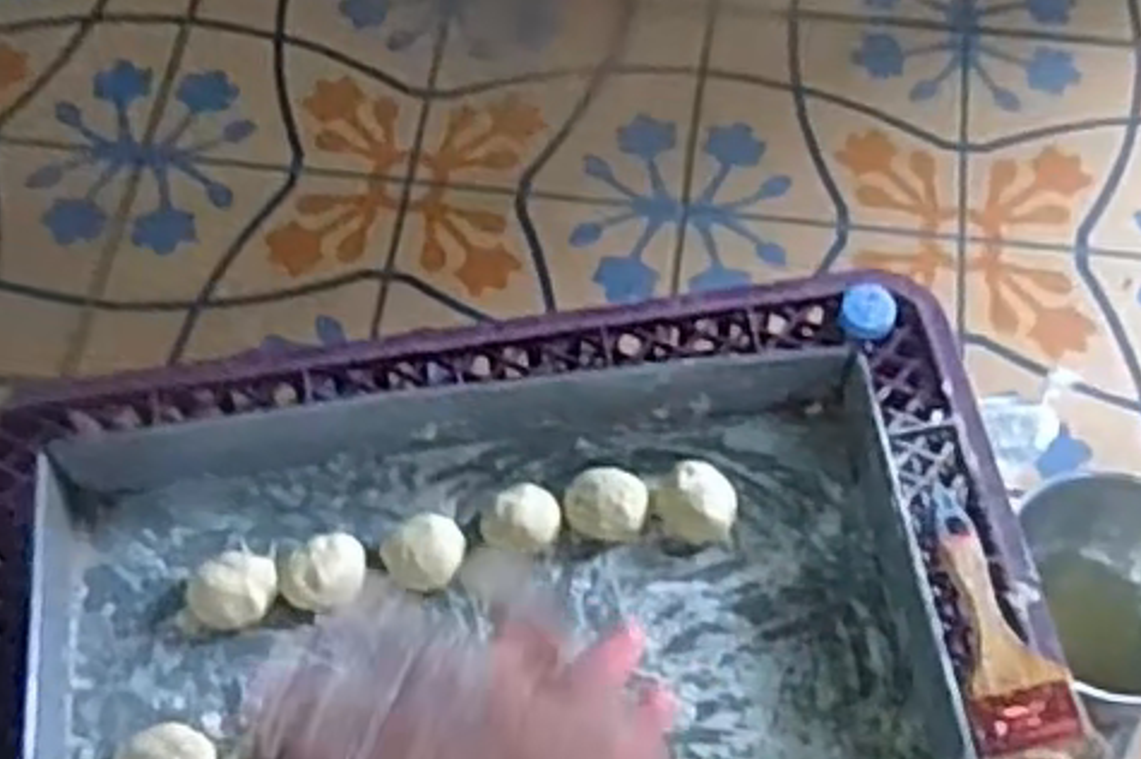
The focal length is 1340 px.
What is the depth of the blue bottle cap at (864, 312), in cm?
82.3
